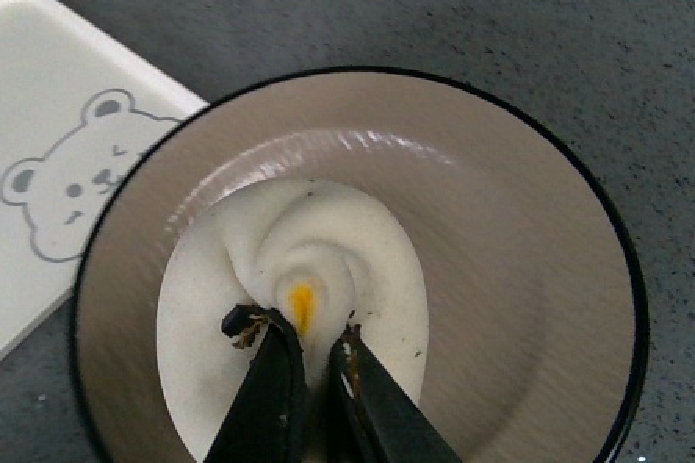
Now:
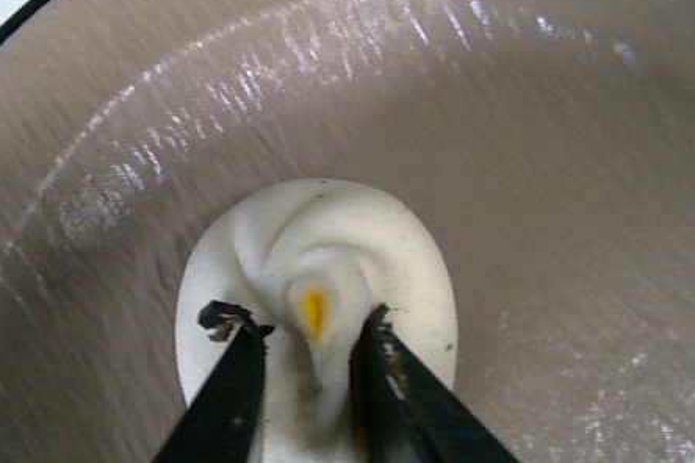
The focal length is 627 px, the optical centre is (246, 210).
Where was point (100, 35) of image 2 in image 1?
[200, 149]
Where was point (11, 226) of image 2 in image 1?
[160, 236]
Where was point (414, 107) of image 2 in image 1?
[345, 178]
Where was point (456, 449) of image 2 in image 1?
on the gripper
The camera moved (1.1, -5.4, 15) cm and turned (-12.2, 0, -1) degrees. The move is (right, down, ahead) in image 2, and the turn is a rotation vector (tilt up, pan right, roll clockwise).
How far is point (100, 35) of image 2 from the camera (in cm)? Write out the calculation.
Match in image 1: (200, 149)
Lens distortion: small
Without the rotation = (200, 149) rotated by (12.2, 0, 1) degrees = (200, 8)
Disparity in x = 200 − 100 = 100 px
Pixels from centre = 200 − 246 = -46 px
Depth = (focal length × move right − pixels from centre × move ahead) ÷ disparity = (627 × 1.1 − (-46) × 15) ÷ 100 = (689.7 − (-690)) ÷ 100 = 1379.7 ÷ 100 = 13.8 cm
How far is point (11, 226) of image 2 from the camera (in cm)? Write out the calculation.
Match in image 1: (160, 236)
Lens distortion: small
Without the rotation = (160, 236) rotated by (12.2, 0, 1) degrees = (160, 100)
Disparity in x = 160 − 11 = 149 px
Pixels from centre = 160 − 246 = -86 px
Depth = (focal length × move right − pixels from centre × move ahead) ÷ disparity = (627 × 1.1 − (-86) × 15) ÷ 149 = (689.7 − (-1290)) ÷ 149 = 1979.7 ÷ 149 = 13.3 cm
